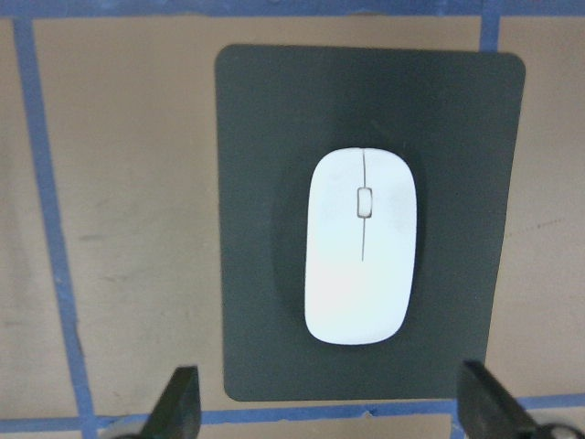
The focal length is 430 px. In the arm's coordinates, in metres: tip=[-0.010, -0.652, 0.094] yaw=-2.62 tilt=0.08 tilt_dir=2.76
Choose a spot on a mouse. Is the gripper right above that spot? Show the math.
Mouse: at (362, 192)
Where the gripper would land: (310, 303)
Gap right in the picture ≈ 0.027 m
Gap up in the picture ≈ 0.061 m
Picture right, in the arm's axes = (cos(yaw), sin(yaw)) = (cos(-2.62), sin(-2.62)) = (-0.867, -0.498)
Picture up, in the arm's axes = (-sin(yaw), cos(yaw)) = (0.498, -0.867)
Move = gap right × picture right + gap up × picture up = 0.027 × (-0.867, -0.498) + 0.061 × (0.498, -0.867) = (0.007, -0.066) m
Goal = tip + move = (-0.010, -0.652) + (0.007, -0.066) = (-0.003, -0.718) m
Distance to move = √(0.007² + (-0.066)²) = 0.066 m
Lined up (within 0.02 m)? 0.066 ≥ 0.02, so no
